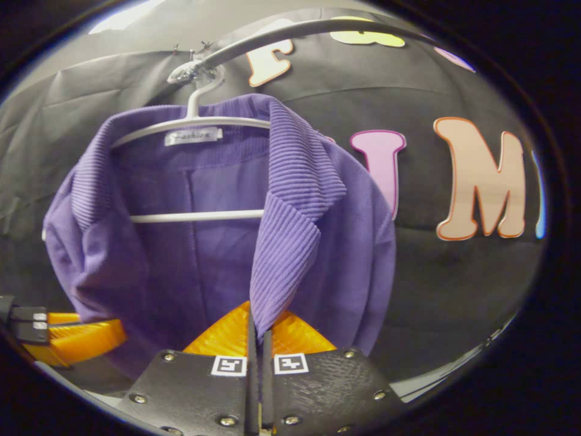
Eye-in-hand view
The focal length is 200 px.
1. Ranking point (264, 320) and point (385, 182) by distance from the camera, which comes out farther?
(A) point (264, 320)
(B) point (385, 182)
(B)
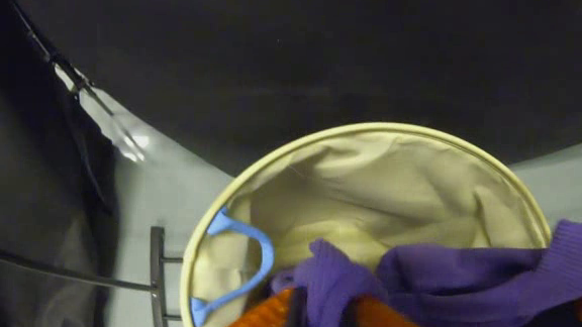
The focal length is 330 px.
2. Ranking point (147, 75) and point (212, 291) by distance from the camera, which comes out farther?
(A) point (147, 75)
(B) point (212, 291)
(A)
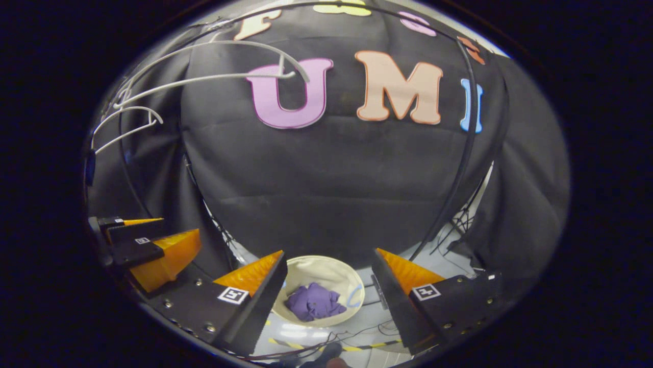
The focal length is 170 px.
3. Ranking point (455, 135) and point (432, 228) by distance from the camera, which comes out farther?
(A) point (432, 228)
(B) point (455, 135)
(B)
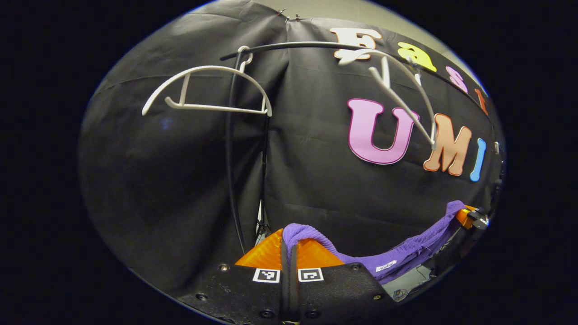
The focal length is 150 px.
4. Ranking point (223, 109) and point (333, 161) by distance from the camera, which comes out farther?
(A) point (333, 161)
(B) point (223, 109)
(A)
